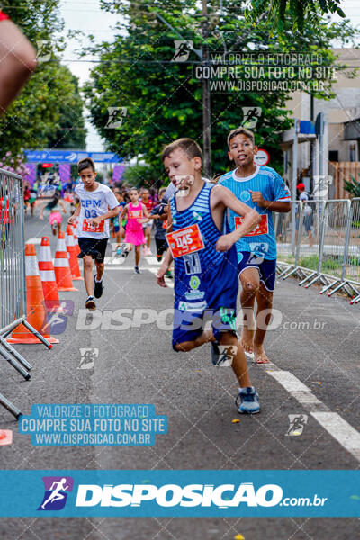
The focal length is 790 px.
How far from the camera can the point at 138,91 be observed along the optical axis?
30.8 meters

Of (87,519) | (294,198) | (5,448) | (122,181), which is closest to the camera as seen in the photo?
(87,519)

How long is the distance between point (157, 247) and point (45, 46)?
62.8 feet

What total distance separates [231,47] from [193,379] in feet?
73.8

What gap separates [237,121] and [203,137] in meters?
2.34

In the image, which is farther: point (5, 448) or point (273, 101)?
point (273, 101)

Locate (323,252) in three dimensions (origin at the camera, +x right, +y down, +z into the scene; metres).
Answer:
(2.52, -0.31, 13.84)

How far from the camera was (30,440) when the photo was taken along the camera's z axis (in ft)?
14.1

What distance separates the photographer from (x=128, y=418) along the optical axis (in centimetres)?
480

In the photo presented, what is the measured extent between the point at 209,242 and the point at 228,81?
78.3 ft

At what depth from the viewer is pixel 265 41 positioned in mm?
27531

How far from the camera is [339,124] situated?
1478 inches

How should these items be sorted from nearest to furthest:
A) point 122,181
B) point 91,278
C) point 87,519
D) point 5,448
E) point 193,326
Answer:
point 87,519
point 5,448
point 193,326
point 91,278
point 122,181

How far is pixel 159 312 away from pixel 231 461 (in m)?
6.21

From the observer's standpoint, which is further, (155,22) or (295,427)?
(155,22)

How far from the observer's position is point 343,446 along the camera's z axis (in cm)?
415

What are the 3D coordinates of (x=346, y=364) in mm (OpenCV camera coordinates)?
(1411, 799, 6711)

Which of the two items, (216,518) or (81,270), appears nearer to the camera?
(216,518)

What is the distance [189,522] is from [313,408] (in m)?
2.01

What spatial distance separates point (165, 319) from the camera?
9.57 meters

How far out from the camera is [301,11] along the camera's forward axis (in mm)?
7926

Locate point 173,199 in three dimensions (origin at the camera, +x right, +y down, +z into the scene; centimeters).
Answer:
(-4, -46, 512)

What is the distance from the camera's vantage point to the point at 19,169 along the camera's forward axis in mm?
55219
